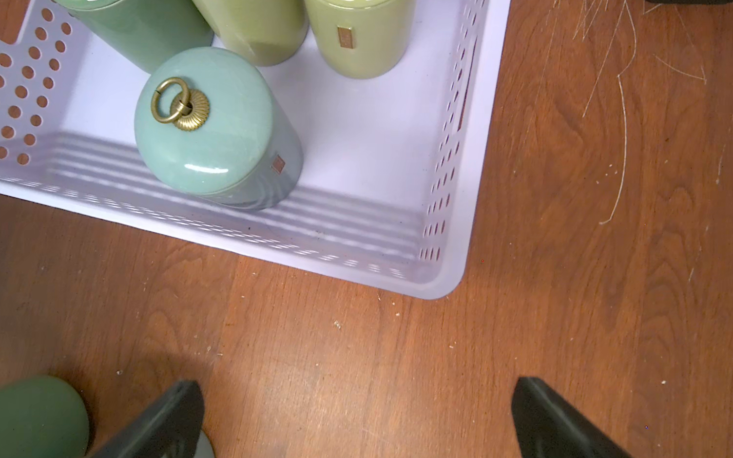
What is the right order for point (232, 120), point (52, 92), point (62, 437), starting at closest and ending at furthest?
1. point (232, 120)
2. point (62, 437)
3. point (52, 92)

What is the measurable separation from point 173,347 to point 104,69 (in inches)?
8.83

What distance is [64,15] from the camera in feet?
0.821

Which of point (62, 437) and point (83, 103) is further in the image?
point (83, 103)

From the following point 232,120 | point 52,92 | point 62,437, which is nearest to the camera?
point 232,120

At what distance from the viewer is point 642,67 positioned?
259 mm

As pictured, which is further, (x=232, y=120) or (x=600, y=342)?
(x=600, y=342)

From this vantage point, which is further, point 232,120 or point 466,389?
point 466,389

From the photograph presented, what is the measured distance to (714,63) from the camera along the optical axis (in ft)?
0.847

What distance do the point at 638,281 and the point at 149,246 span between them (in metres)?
0.375

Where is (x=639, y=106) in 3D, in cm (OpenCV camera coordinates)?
(21.4, -9.0, 25.7)

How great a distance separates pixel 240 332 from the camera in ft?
0.832

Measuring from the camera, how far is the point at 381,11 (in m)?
0.190

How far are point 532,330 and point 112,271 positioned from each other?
0.326 m

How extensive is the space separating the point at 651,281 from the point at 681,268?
24 millimetres

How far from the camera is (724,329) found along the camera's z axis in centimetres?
24.3

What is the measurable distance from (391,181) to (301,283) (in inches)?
3.99

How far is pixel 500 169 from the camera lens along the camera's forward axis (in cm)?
25.6

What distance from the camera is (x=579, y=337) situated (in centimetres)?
24.6

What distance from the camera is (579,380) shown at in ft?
0.799

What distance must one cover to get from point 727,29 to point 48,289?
57.6cm

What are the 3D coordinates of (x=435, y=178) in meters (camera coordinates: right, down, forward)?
(0.049, -0.034, 0.232)

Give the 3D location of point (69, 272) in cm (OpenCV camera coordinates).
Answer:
(-23.8, 3.2, 26.0)
